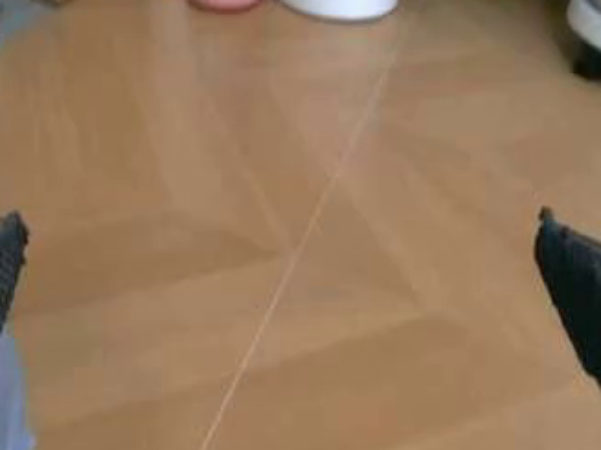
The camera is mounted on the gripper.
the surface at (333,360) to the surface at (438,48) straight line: 86 centimeters
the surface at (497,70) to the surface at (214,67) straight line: 63 centimeters
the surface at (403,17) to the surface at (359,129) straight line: 50 centimeters
